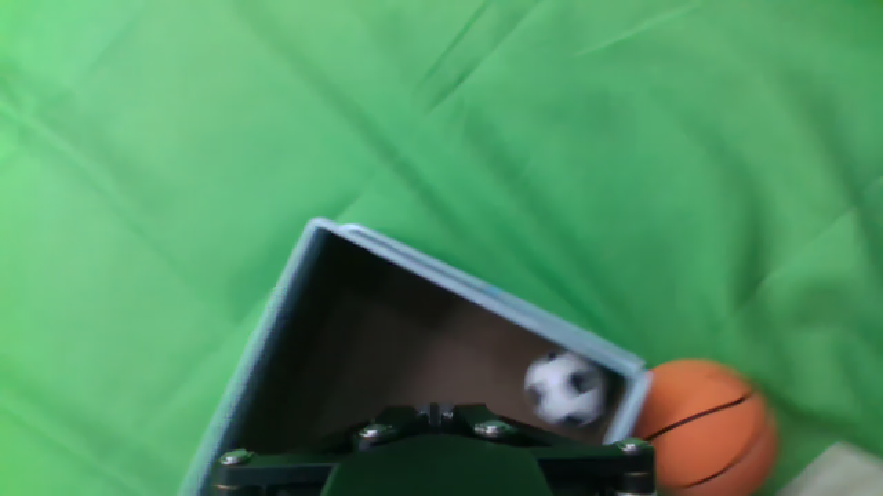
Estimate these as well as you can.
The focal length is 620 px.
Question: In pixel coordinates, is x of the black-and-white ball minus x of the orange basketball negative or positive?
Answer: negative

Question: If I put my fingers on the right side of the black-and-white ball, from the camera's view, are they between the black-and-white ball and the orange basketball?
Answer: yes

